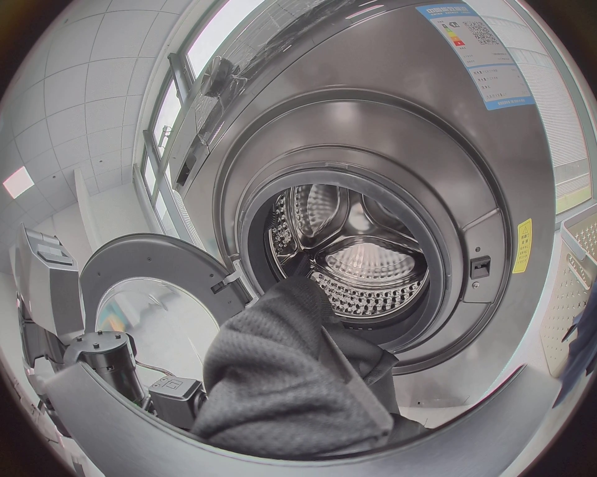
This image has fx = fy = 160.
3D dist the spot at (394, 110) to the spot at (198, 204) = 34 cm
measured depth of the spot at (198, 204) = 29 cm
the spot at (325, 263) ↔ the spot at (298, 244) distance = 12 cm
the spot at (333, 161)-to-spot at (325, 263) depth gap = 44 cm
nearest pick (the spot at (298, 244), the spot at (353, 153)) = The spot at (353, 153)
